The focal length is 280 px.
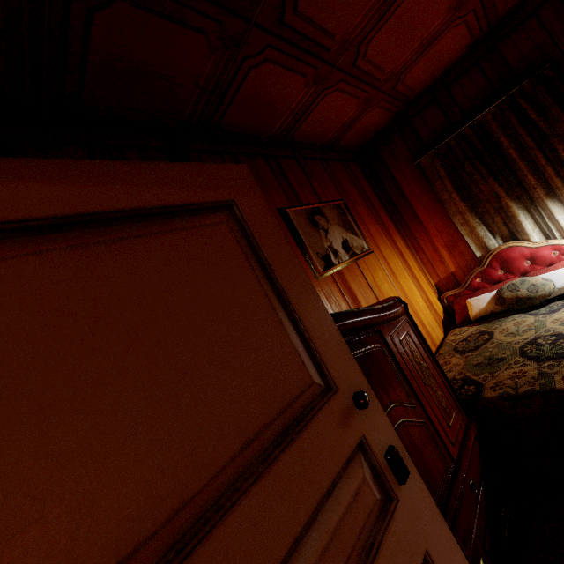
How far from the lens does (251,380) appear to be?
0.70 m

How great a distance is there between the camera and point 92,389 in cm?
51

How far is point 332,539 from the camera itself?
26.2 inches

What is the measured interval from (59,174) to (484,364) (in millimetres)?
2591

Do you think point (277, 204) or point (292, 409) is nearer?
point (292, 409)

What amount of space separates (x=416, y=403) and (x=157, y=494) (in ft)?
4.15

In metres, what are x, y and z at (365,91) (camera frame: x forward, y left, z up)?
(2.50, -0.74, 1.69)

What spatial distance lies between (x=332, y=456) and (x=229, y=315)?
47 cm

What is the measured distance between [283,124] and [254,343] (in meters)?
2.17

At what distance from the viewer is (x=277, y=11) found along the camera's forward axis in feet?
4.70

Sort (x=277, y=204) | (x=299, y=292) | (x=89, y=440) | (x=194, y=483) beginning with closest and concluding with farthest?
1. (x=89, y=440)
2. (x=194, y=483)
3. (x=299, y=292)
4. (x=277, y=204)

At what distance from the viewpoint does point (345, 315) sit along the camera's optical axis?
133 cm

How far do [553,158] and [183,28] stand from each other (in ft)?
10.5

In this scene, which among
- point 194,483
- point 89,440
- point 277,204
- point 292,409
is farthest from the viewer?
point 277,204

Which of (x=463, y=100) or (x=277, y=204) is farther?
(x=463, y=100)

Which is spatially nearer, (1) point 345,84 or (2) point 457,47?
(1) point 345,84

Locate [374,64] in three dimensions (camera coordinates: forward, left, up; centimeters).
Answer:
(222, -73, 171)

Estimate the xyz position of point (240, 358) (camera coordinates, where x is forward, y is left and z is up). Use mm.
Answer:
(710, 105, -192)

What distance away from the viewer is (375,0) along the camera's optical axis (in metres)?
1.67

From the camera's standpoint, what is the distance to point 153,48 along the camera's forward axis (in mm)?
1301

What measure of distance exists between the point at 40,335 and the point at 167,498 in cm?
37

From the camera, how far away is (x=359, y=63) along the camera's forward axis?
2.12 m

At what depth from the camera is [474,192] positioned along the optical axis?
3.03 meters
